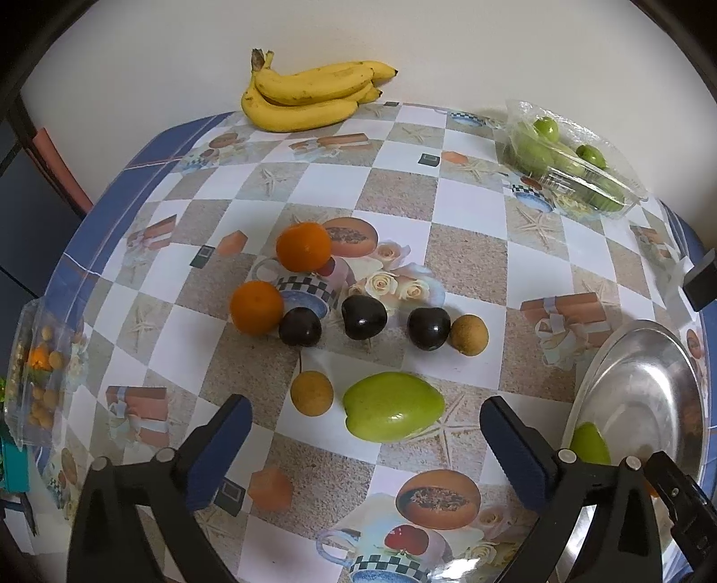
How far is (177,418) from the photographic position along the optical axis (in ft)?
0.532

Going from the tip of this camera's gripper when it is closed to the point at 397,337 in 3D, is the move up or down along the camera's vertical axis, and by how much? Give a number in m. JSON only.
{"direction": "up", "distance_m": 0.020}

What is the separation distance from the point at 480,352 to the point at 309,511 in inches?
5.70

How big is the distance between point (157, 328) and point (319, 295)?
15.3 cm

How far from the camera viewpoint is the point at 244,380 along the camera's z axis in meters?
0.173

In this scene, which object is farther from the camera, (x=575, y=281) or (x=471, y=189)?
(x=471, y=189)

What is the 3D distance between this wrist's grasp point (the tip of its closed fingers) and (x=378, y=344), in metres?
0.052

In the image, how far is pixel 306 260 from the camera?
0.598ft

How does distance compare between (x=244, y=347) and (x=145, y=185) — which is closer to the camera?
(x=244, y=347)

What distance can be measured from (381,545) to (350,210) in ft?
0.830

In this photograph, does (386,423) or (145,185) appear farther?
(145,185)

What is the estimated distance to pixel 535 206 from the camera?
218 millimetres

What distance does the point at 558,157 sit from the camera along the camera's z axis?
0.199 meters

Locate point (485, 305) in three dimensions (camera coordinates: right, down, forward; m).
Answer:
(0.087, -0.007, 0.183)

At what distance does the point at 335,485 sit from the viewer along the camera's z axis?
0.143 meters

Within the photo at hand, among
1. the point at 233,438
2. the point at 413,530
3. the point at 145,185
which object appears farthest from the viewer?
the point at 145,185

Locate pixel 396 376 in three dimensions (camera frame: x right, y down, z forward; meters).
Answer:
(0.017, 0.032, 0.141)

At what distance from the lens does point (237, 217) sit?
23.7 cm

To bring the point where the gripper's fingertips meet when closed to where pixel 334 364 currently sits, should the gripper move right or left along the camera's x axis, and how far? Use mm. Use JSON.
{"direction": "left", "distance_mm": 19}

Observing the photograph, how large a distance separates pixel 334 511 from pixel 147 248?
12.56 inches

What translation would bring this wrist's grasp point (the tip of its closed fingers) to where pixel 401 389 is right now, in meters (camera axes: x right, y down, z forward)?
(0.020, 0.003, 0.004)

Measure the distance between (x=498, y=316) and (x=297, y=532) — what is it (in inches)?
7.82

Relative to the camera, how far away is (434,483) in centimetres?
14.0

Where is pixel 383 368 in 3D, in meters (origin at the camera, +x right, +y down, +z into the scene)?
(0.013, 0.033, 0.172)

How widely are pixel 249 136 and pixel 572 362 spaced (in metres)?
0.457

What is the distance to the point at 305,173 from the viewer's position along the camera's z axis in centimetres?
25.3

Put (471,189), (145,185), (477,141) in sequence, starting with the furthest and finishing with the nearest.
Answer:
(145,185) > (477,141) > (471,189)
